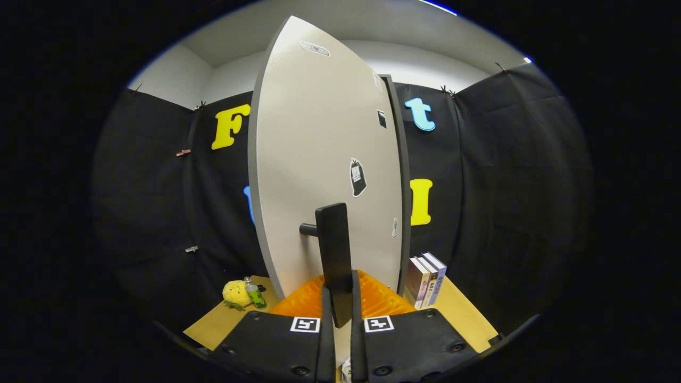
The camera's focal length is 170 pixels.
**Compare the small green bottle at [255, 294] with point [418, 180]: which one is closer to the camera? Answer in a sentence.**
Of the two, the small green bottle at [255, 294] and point [418, 180], the one nearest the camera is the small green bottle at [255, 294].

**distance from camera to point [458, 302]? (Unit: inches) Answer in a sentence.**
Point [458, 302] lies at roughly 19 inches from the camera.

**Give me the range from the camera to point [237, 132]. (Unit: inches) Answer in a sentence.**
Point [237, 132] has a depth from the camera of 30 inches.

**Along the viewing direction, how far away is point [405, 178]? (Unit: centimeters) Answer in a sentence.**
From where the picture was taken, point [405, 178] is about 37 centimeters away.

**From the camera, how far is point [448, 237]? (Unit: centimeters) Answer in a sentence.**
From where the picture was taken, point [448, 237] is about 95 centimeters away.

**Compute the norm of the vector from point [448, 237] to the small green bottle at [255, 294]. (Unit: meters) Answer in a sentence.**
As the crow flies, point [448, 237] to the small green bottle at [255, 294] is 1.11 meters.

